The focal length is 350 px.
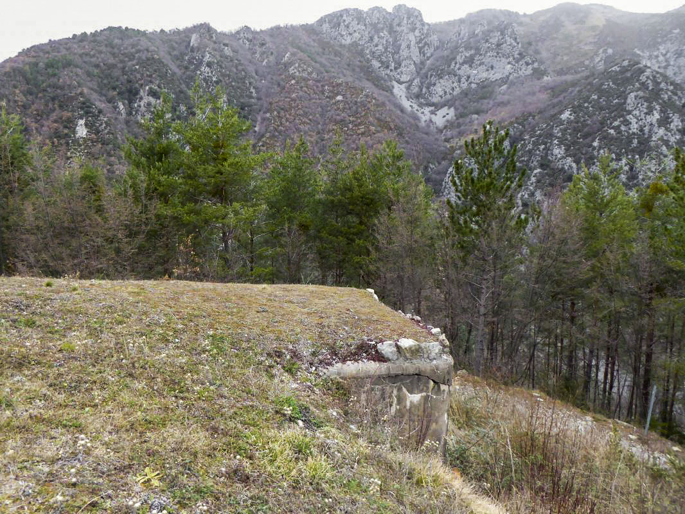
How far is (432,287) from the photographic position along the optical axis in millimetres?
16578

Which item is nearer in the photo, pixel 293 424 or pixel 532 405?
pixel 293 424

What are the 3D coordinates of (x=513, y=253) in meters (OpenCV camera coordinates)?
(7.14, -0.15, 14.48)

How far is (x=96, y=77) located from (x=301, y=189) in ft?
189

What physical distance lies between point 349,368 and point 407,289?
11.5 metres

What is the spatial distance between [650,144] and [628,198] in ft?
97.7

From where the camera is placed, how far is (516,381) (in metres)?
15.7

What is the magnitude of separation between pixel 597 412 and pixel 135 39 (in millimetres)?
86849

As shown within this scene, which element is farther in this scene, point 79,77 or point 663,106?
point 79,77

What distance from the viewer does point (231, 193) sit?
1399 centimetres

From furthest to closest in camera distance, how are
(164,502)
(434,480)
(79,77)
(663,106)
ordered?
1. (79,77)
2. (663,106)
3. (434,480)
4. (164,502)

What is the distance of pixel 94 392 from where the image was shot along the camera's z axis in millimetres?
3215

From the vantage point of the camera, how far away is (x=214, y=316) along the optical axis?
5551 millimetres

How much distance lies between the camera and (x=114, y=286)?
599cm

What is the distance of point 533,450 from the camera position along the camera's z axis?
445 cm

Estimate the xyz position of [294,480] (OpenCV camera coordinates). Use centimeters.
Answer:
(-40, 187, 289)

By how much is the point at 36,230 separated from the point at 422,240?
16.5m

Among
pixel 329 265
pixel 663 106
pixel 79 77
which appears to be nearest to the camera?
pixel 329 265

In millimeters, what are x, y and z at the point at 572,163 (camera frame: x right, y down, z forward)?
(26639, -10842, 40125)

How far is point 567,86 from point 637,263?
221 feet

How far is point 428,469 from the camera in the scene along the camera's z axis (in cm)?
366

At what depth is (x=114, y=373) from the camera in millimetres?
3561
